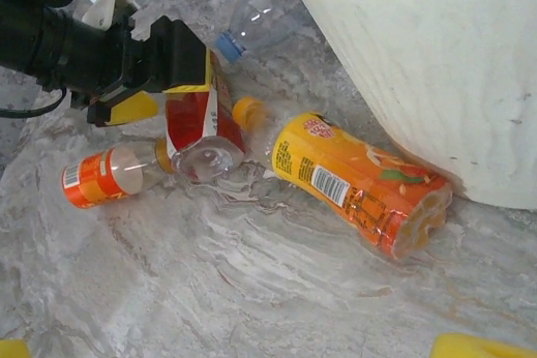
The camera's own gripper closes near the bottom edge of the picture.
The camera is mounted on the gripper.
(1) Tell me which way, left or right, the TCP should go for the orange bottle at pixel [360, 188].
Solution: Right
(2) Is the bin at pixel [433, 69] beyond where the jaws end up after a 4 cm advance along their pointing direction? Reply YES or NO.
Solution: YES
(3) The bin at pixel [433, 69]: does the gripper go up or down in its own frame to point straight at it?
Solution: Up
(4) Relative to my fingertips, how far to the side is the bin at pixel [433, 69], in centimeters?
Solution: Right 7.8 cm
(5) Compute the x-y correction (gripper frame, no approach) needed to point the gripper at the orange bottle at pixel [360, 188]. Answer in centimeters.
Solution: Right 9.1 cm, then down 3.6 cm
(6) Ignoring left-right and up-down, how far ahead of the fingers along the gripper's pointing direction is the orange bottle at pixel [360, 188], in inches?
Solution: 7.2 in
